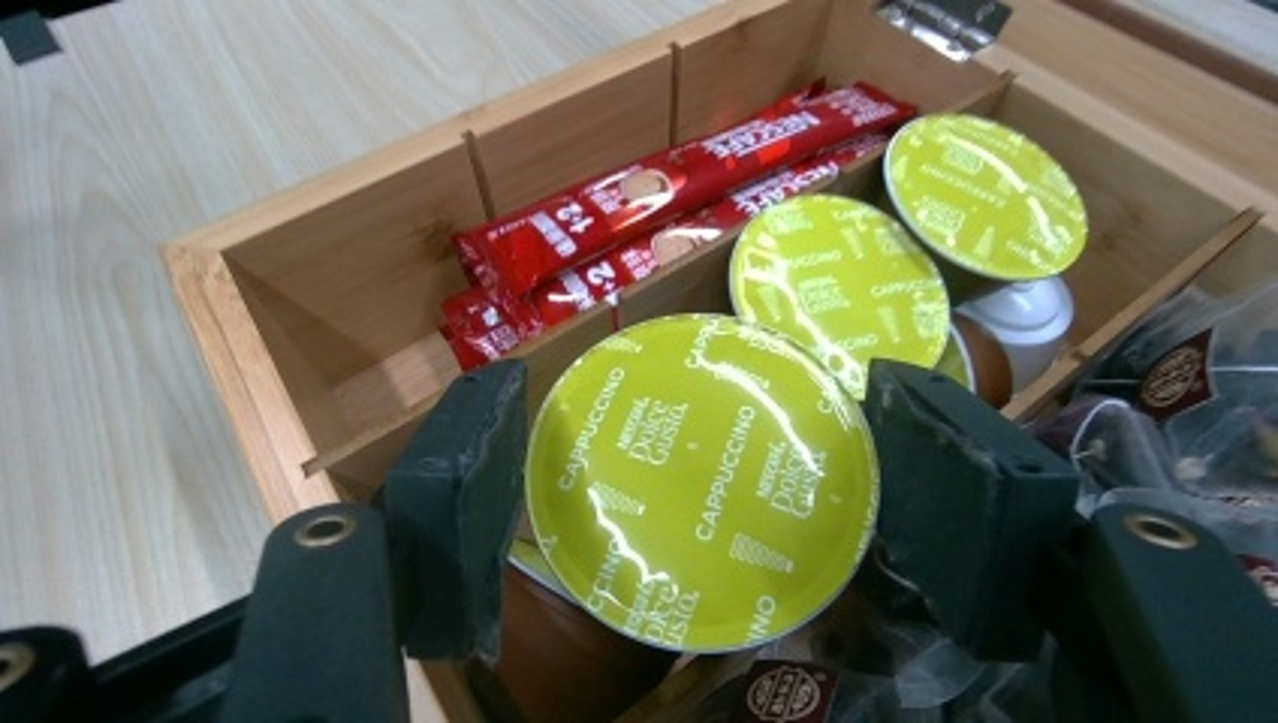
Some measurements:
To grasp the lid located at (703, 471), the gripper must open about 4.6 centimeters.
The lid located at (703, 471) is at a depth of 8.7 centimeters.
